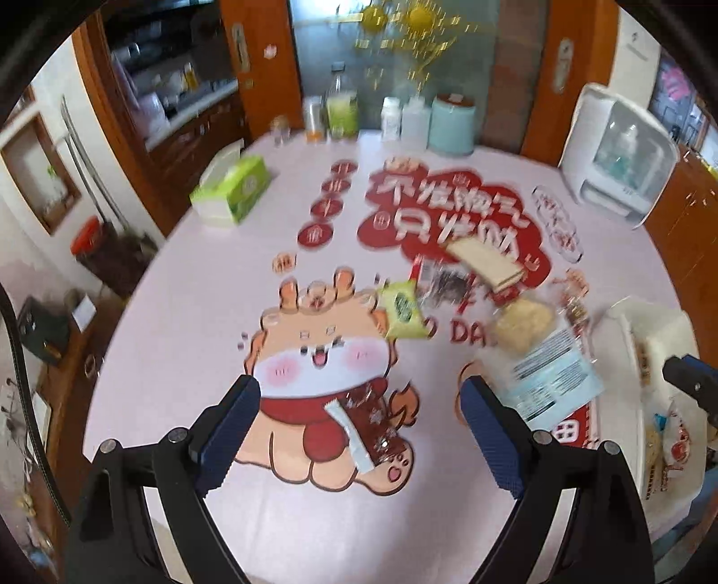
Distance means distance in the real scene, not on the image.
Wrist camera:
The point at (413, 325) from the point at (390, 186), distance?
~29.2 centimetres
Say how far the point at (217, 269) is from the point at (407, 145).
Looks like 47.9 centimetres.
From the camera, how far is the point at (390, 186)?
Around 47.3 centimetres.
